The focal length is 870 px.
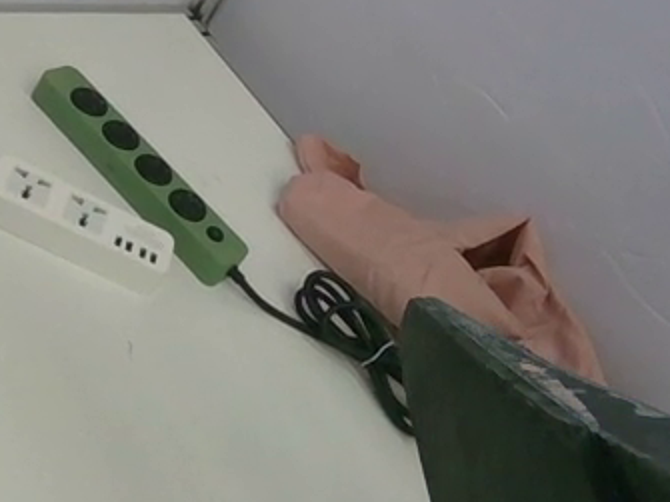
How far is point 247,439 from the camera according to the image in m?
0.652

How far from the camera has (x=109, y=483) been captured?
0.555 metres

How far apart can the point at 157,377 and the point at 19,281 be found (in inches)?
4.92

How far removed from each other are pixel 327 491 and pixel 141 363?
6.67 inches

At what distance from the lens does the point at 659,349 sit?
889 millimetres

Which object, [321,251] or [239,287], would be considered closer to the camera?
[239,287]

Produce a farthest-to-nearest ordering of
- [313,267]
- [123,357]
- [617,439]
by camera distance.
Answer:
1. [313,267]
2. [123,357]
3. [617,439]

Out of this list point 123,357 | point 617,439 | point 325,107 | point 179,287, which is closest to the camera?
point 617,439

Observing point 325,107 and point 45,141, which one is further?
point 325,107

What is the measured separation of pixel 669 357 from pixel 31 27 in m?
0.690

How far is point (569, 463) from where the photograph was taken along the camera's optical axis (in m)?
0.094

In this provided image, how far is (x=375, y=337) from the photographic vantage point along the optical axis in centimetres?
76.8

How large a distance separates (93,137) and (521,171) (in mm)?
436

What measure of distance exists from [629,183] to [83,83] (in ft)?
1.692

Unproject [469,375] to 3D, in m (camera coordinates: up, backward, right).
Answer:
(-0.016, -0.121, 0.017)

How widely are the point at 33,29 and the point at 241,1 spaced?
320mm

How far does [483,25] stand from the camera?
2.987ft

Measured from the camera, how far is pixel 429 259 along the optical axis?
82.5 cm

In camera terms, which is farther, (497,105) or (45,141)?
(497,105)

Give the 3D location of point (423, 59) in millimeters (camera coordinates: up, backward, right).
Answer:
(206, -952, 90)

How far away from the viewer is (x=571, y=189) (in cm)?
89.9

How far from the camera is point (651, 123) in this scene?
0.848 metres

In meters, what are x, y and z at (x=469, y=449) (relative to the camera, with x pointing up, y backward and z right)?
(-0.026, -0.122, 0.017)
